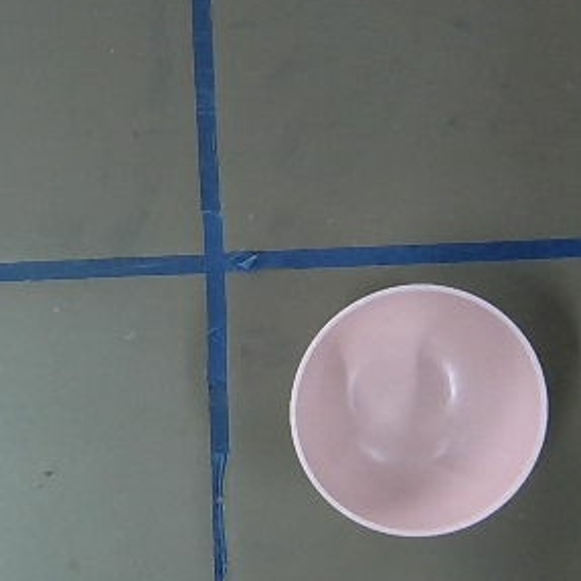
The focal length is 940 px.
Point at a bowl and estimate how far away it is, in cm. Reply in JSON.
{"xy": [420, 393], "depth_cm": 48.6}
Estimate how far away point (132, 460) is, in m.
0.50
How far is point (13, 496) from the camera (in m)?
0.50
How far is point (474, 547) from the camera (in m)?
0.50
